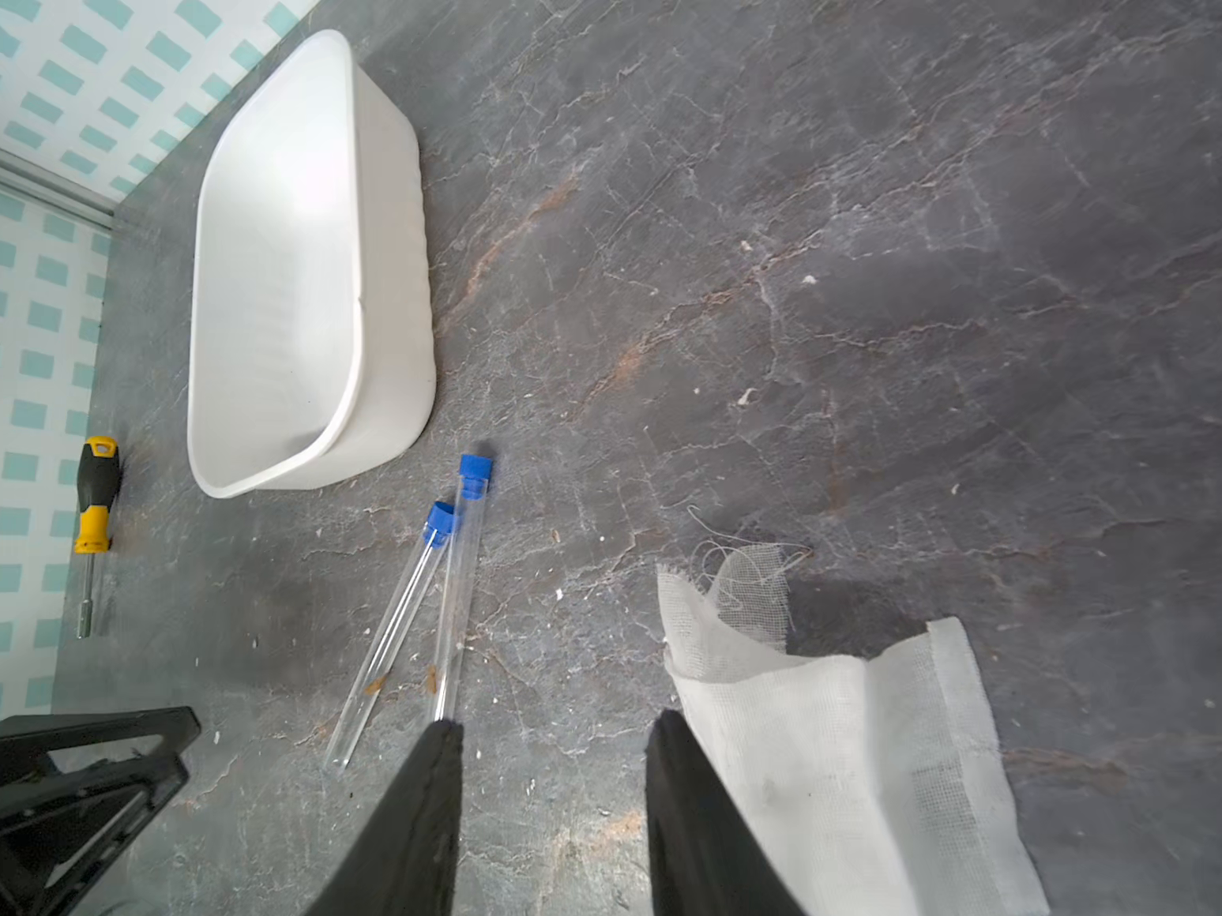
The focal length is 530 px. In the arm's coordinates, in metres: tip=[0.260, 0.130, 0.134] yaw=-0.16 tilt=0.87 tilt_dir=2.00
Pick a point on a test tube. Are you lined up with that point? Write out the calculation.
Test tube: at (425, 561)
Spot straight below the gripper: (734, 674)
Gap right in the picture ~ -0.162 m
Gap up in the picture ~ 0.043 m
Picture right, in the arm's axes = (cos(yaw), sin(yaw)) = (cos(-0.16), sin(-0.16)) = (0.987, -0.159)
Picture up, in the arm's axes = (-sin(yaw), cos(yaw)) = (0.159, 0.987)
Move = gap right * picture right + gap up * picture up = -0.162 * (0.987, -0.159) + 0.043 * (0.159, 0.987) = (-0.153, 0.068) m
Goal = tip + move = (0.260, 0.130) + (-0.153, 0.068) = (0.107, 0.198) m
Length of the move = sqrt((-0.153)**2 + 0.068**2) = 0.167 m
Lined up (within 0.02 m)? 0.167 >= 0.02, so no
